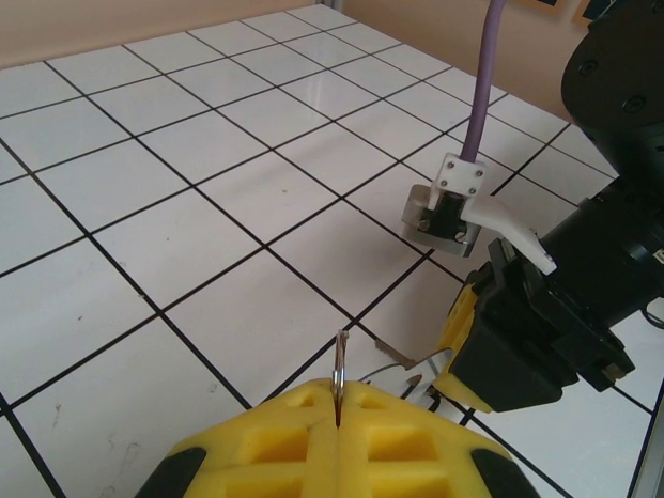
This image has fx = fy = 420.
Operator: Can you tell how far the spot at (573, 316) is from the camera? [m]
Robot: 0.187 m
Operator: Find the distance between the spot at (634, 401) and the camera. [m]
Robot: 0.308 m
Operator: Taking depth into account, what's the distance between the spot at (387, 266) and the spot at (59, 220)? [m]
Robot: 0.274 m
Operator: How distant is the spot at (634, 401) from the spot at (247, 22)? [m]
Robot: 0.699 m
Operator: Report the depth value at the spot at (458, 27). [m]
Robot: 0.706 m
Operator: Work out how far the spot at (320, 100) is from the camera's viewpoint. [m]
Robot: 0.537 m
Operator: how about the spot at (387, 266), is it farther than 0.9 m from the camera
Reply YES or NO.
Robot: NO
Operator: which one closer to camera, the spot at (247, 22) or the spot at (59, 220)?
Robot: the spot at (59, 220)
